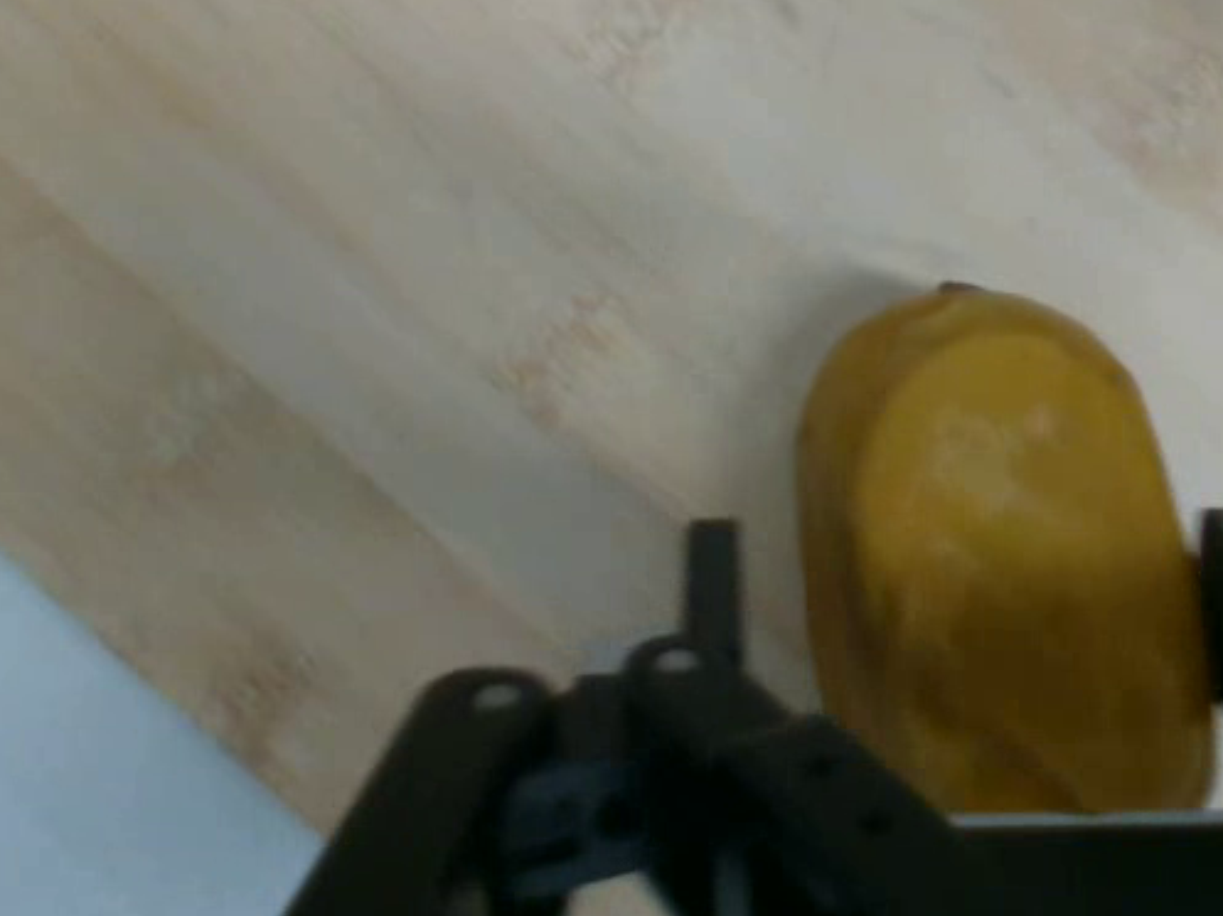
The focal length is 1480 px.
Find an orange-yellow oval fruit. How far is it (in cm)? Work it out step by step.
Pixel: (997, 538)
Edges: (802, 571), (1182, 536)
Apparent span = √((1182 - 802)² + (571 - 536)²) = 382 px
Real span ≈ 5.1 cm
Distance = focal length · real span / apparent span = 1480 · 5.1 / 382 = 19.8 cm
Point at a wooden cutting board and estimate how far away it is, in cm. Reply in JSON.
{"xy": [434, 193], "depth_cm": 23.0}
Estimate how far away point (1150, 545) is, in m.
0.186
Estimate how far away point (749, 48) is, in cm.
23.6
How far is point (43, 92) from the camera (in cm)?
22.7
